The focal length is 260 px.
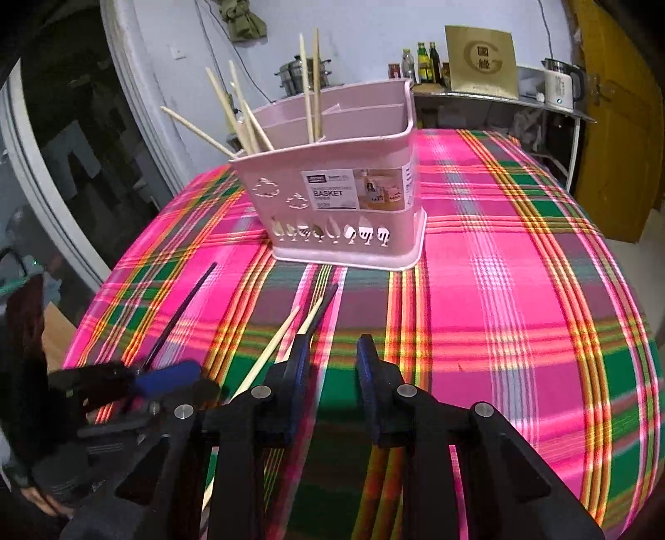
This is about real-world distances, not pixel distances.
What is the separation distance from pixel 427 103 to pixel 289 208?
1.329m

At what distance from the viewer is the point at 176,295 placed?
0.258 m

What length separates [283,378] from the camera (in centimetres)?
8.9

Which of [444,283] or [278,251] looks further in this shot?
[278,251]

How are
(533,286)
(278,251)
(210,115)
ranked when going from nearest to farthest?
(533,286) < (278,251) < (210,115)

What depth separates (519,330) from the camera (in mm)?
138

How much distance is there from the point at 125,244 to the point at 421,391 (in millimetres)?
3268

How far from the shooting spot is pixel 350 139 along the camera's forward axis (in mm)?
138

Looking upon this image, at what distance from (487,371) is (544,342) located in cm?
5.1

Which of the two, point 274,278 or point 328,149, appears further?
point 274,278

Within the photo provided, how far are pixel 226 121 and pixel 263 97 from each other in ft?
1.372

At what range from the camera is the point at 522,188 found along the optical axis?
24.1cm

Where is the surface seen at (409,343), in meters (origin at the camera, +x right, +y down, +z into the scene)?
(0.051, 0.042, 0.159)

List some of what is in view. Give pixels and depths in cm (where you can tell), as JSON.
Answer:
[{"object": "cardboard box", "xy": [482, 62]}, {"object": "loose chopsticks", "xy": [265, 354], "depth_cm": 17.9}, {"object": "white kettle", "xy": [561, 87]}]

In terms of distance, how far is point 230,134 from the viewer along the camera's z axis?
3.750ft

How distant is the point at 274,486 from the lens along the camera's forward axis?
0.112 meters

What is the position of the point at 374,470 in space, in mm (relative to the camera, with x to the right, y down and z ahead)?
(24, 105, 110)

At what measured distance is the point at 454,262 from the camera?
0.194 metres
